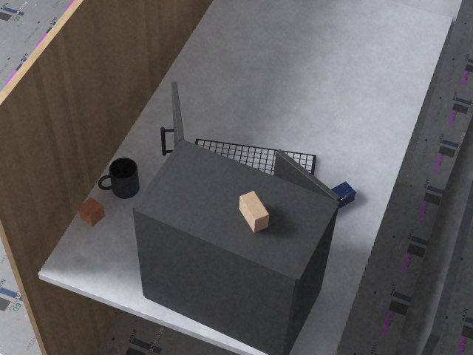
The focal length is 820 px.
I need to know which is nearer the camera, the mug near (122,178) or the box near (253,211). Tell me briefly. The box is closer to the camera.
How far is point (266,167) from where the picture was taken in feet? Tell me briefly. Estimated at 7.8 feet.
Which object has the greater depth, point (380,112) or point (14,226)? Tell me briefly. Point (380,112) sits farther back.
Measure the block near (92,211) to the box near (253,211), straight line. Measure in feet. Tell me briefly. That's roughly 2.1 feet.
How far would I have to move to get from the mug near (122,178) to point (266,167) in a straight line in feet? Tell me briefly. It comes to 1.4 feet.
Quick one: depth of the block near (92,211) in feet? Tell me briefly. 7.3 feet or so.
how far away is point (290,240) from the camera in this shot
Measure in feet. Tell me briefly. It's about 5.8 feet away.
What's the range from the camera to point (212,305) in feet? Tell me briefly. I'd say 6.5 feet.
